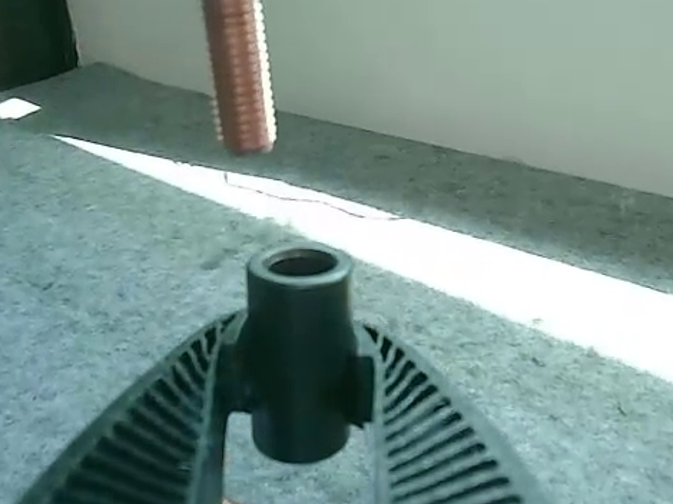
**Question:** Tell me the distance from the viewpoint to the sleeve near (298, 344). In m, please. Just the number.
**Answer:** 0.110

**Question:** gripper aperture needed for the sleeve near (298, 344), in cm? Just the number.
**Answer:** 2.1

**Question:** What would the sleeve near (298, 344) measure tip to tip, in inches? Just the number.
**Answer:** 1.6

